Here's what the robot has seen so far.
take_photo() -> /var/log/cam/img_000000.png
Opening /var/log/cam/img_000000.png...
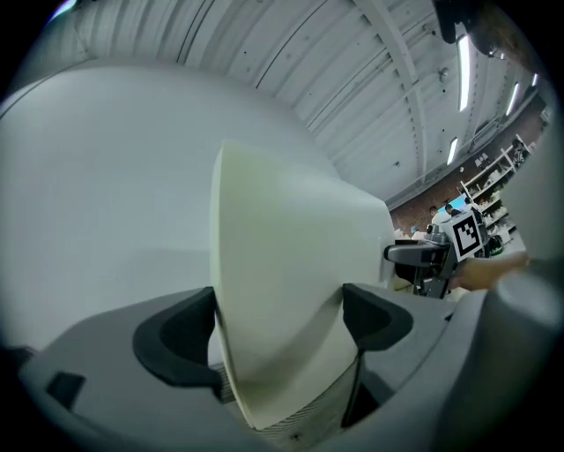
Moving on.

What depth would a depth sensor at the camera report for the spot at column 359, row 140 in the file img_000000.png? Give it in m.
Approximately 1.9 m.
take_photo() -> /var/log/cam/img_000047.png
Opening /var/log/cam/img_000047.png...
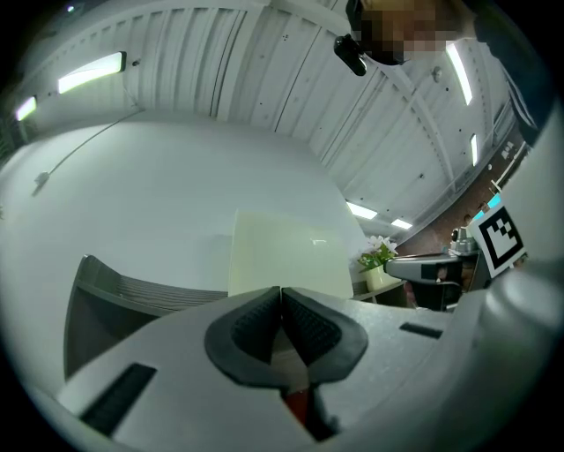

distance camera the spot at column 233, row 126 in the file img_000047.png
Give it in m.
Estimated at 1.2 m.
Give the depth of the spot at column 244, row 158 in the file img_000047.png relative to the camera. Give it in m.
I'd estimate 0.8 m.
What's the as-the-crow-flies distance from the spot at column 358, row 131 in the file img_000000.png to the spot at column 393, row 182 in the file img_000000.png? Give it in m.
Roughly 2.8 m.
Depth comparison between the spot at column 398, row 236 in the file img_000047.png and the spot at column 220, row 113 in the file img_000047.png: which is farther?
That's the spot at column 398, row 236 in the file img_000047.png.
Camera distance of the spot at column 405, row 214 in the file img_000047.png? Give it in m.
It's about 3.5 m away.
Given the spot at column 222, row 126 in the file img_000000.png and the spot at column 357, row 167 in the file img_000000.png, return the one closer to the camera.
Closer: the spot at column 222, row 126 in the file img_000000.png
